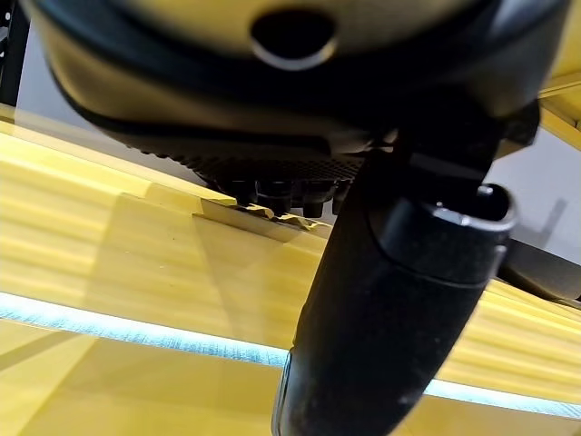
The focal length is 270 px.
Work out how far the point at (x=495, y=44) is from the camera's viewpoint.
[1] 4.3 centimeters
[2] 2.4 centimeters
1
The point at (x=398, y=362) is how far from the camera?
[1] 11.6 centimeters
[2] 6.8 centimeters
2
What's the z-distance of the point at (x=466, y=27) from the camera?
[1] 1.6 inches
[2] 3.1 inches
1
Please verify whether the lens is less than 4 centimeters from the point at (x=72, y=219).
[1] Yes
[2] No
2
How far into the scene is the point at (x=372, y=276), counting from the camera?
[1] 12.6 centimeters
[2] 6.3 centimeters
2
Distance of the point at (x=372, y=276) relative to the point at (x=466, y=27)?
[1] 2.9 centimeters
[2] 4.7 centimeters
2
